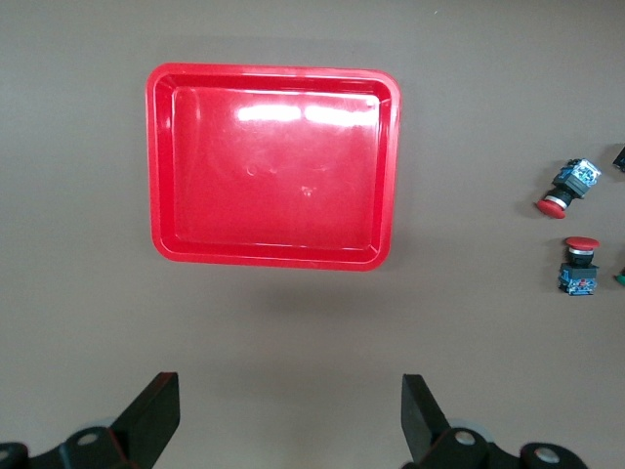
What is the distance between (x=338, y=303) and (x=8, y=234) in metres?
0.507

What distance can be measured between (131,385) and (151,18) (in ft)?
1.798

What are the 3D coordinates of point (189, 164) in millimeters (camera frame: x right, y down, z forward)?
(-177, -105, 533)

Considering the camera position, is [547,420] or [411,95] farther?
[547,420]

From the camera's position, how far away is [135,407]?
0.120 m

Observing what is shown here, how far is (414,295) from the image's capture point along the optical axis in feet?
1.838

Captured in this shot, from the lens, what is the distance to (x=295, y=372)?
592mm

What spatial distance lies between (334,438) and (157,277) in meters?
0.381

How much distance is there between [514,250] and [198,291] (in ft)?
1.536

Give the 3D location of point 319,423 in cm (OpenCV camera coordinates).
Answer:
(0.7, 29.8, 60.9)

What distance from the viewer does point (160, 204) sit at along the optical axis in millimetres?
518

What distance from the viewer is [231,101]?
0.514m

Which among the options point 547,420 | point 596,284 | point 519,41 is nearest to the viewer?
point 519,41

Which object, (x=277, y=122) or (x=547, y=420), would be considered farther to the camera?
(x=547, y=420)

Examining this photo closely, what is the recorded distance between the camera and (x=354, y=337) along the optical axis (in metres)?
0.577

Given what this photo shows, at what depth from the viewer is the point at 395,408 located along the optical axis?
0.598 meters

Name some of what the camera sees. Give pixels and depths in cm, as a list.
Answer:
- red tray (274, 166): 53.0 cm

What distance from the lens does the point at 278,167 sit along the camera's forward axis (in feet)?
1.738
